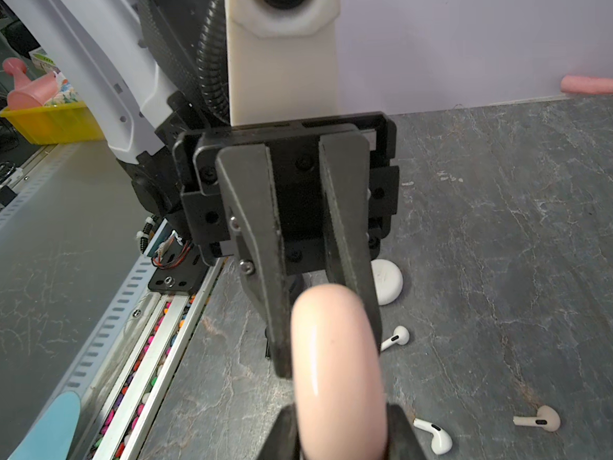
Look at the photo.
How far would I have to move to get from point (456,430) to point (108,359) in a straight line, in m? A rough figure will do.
Around 0.38 meters, point to point.
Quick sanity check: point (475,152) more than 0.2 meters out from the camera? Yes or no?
yes
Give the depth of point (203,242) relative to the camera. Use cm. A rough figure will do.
The depth is 18 centimeters.
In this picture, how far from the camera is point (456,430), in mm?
It's roughly 279 millimeters from the lens.
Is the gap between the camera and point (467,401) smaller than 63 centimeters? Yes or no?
yes
